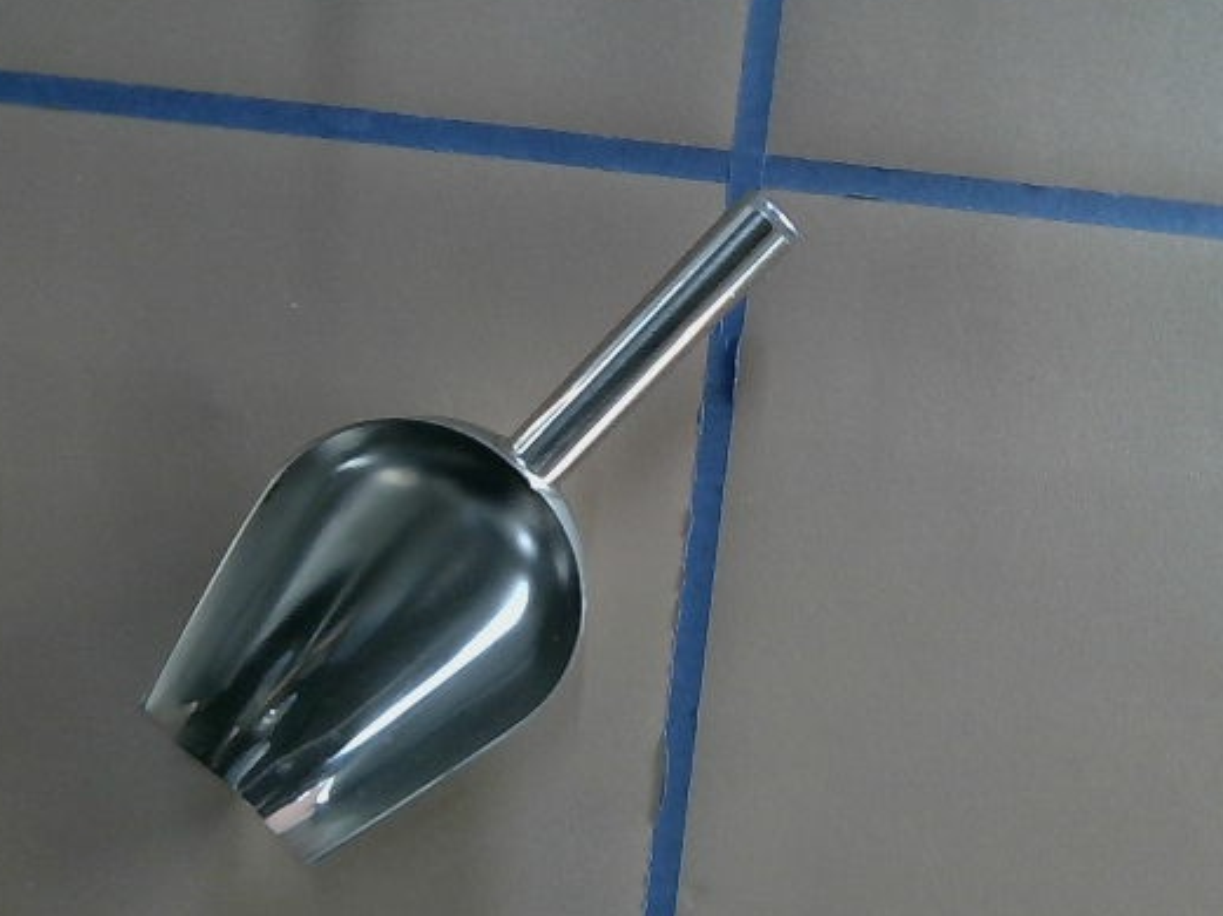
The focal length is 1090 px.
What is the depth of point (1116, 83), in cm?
33.3
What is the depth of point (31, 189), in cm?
33.3
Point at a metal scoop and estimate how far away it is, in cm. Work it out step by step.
Location: (388, 614)
Edge pixels: (222, 775), (783, 214)
Apparent span = sqrt((783 - 222)^2 + (775 - 214)^2) = 793 px
Actual span ≈ 23.4 cm
Depth = focal length * actual span / apparent span = 1090 * 23.4 / 793 = 32.2 cm
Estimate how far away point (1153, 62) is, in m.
0.333
